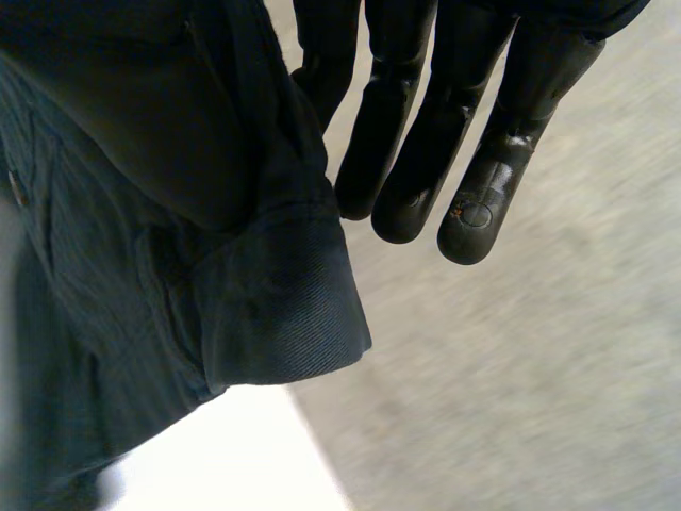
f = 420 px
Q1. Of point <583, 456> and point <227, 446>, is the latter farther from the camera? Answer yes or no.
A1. no

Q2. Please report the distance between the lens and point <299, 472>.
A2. 61.9 cm

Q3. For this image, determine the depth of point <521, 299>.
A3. 67.6 cm

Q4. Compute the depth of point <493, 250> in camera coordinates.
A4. 69.1 cm

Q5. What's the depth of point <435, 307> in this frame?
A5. 71.8 cm

